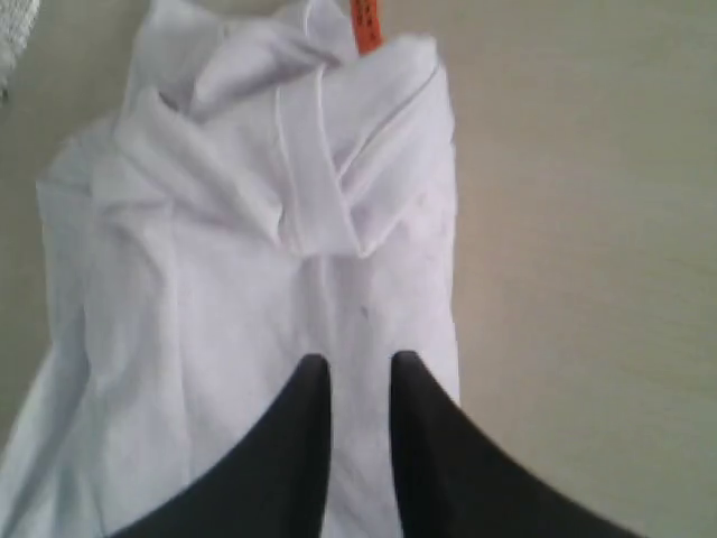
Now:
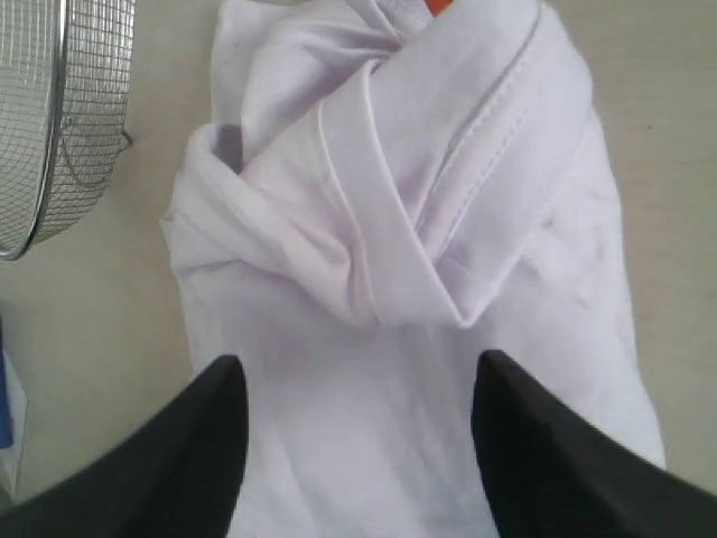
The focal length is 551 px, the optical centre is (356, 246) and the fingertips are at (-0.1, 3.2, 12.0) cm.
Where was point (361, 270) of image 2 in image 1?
[292, 211]
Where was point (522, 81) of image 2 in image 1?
[422, 104]
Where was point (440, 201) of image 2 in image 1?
[357, 171]
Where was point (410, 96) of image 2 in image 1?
[349, 98]
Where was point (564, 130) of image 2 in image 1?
[435, 144]
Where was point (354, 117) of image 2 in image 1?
[307, 103]
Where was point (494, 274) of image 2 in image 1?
[384, 226]
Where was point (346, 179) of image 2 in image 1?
[292, 146]
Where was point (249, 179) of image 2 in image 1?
[206, 134]
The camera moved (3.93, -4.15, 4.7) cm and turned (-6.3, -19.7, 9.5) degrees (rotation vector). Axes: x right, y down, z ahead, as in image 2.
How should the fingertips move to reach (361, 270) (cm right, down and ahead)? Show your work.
In image 1: (292, 211)
Lens distortion: small
Corrected for the turn = (292, 211) rotated by (6.3, 19.7, -9.5) degrees = (473, 143)
Parallax in y = 143 − 270 = -127 px
Pixels from centre = 143 − 246 = -103 px
Depth = (focal length × move down − pixels from centre × move ahead) / parallax = (551 × (-4.15) − (-103) × 4.7) / (-127) = (-2286.65 − (-484.1)) / (-127) = -1802.55 / (-127) = 14.2 cm
Right of the camera = (x − centre x) × depth / focal length = (361 − 356) × 14.2 / 551 = 0.1 cm
Down from the camera = (y − centre y) × depth / focal length = (270 − 246) × 14.2 / 551 = 0.6 cm
From the fingertips = (right, down, depth) − fingertips = (0.1, 0.6, 14.2) − (-0.1, 3.2, 12.0) = (0.2, -2.6, 2.2) cm
Between the fingers? no
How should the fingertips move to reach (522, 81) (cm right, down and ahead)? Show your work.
In image 1: (422, 104)
Lens distortion: small
Corrected for the turn = (422, 104) rotated by (6.3, 19.7, -9.5) degrees = (602, -9)
Parallax in y = -9 − 81 = -90 px
Pixels from centre = -9 − 246 = -255 px
Depth = (focal length × move down − pixels from centre × move ahead) / parallax = (551 × (-4.15) − (-255) × 4.7) / (-90) = (-2286.65 − (-1198.5)) / (-90) = -1088.15 / (-90) = 12.1 cm
Right of the camera = (x − centre x) × depth / focal length = (522 − 356) × 12.1 / 551 = 3.6 cm
Down from the camera = (y − centre y) × depth / focal length = (81 − 246) × 12.1 / 551 = -3.6 cm
From the fingertips = (right, down, depth) − fingertips = (3.6, -3.6, 12.1) − (-0.1, 3.2, 12.0) = (3.7, -6.8, 0.1) cm
Between the fingers? no
